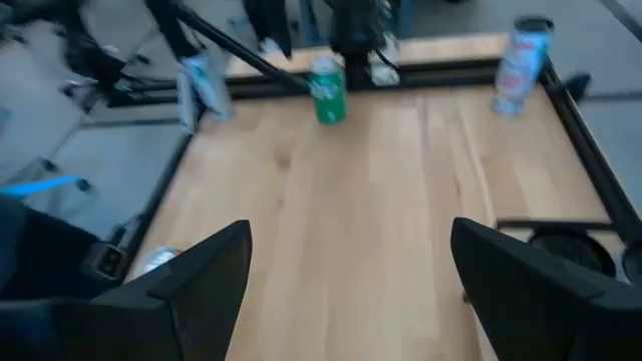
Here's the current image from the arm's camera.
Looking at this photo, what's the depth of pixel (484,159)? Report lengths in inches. Around 21.3 in.
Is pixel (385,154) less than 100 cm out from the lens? Yes.
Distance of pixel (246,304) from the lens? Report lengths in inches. Around 17.8 in.
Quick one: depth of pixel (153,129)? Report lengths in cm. Around 216.0 cm.
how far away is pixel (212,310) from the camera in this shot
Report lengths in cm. Around 7.8 cm.
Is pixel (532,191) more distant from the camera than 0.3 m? Yes.
